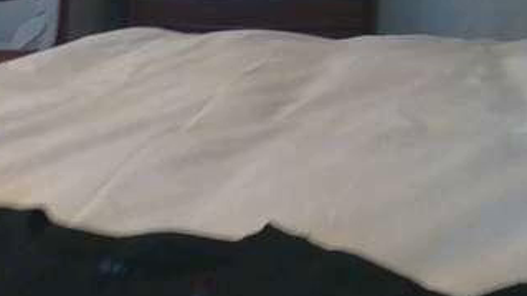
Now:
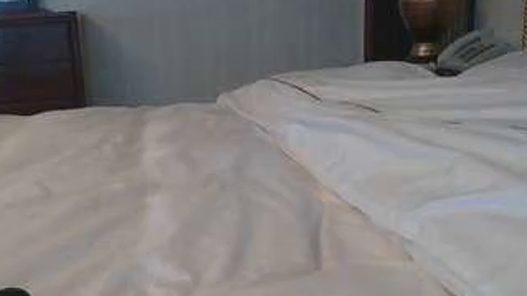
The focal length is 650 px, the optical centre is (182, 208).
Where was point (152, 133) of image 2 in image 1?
[526, 68]
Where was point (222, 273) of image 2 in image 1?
out of view
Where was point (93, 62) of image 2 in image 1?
out of view
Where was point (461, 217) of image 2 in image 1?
out of view
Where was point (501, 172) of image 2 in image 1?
out of view
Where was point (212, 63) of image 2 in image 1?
out of view
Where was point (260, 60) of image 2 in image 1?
out of view
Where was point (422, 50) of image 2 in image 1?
out of view
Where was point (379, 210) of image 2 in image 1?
out of view
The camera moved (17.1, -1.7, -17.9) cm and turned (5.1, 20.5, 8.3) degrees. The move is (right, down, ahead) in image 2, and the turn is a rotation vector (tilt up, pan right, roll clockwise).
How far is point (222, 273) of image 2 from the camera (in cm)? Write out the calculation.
Same point in image 1: out of view, so can't triangulate
Depth by eye ≈ 60.7 cm
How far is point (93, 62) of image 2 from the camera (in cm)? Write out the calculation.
Same point in image 1: out of view, so can't triangulate
Depth by eye ≈ 357.4 cm
